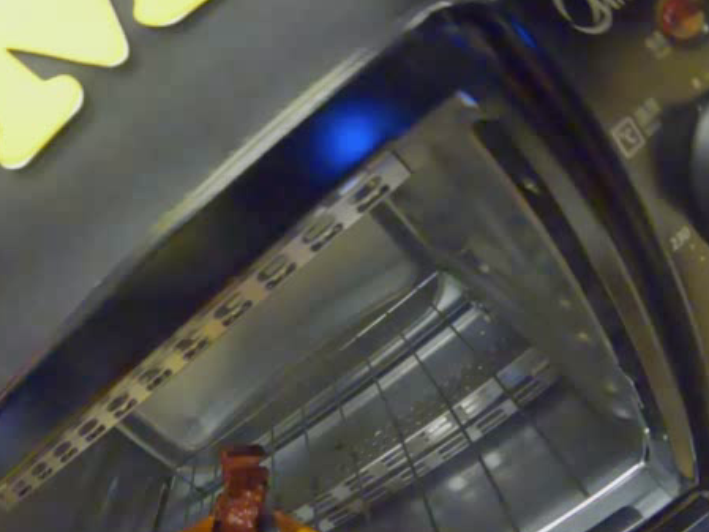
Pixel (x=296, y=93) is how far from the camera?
44.4 centimetres.
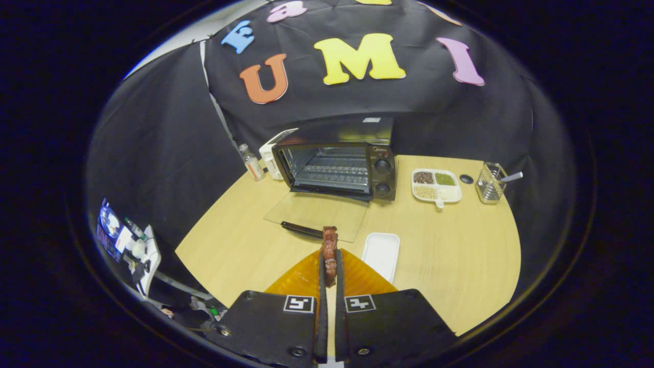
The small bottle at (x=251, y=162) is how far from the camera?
64.5 centimetres.
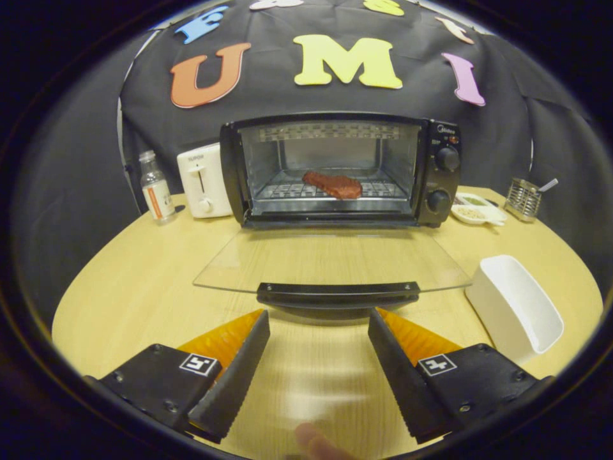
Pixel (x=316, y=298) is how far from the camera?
14.8 centimetres.
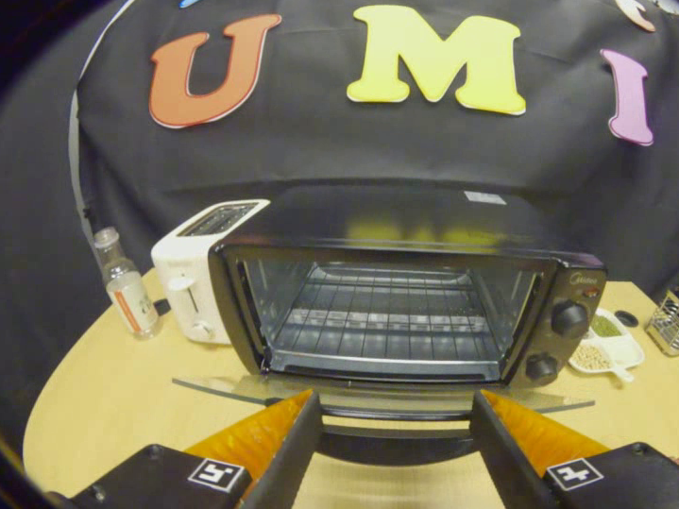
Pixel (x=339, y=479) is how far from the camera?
20.2 centimetres.
